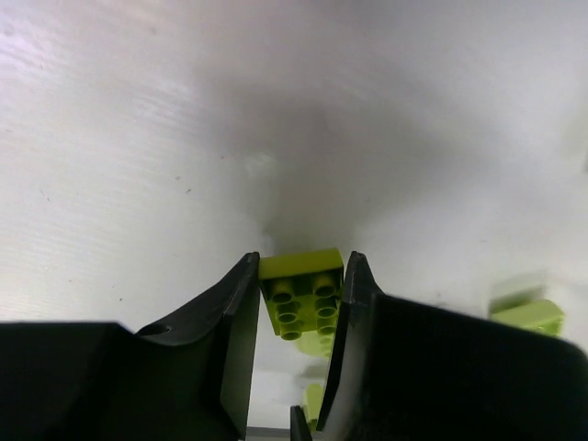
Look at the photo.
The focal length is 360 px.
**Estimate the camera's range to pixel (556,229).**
18.2 centimetres

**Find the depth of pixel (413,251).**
18.1 centimetres

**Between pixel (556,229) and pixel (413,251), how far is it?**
7.5 centimetres

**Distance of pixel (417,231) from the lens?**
17.1 centimetres

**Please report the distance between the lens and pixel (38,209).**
13.8 centimetres

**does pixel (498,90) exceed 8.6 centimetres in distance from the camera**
Yes

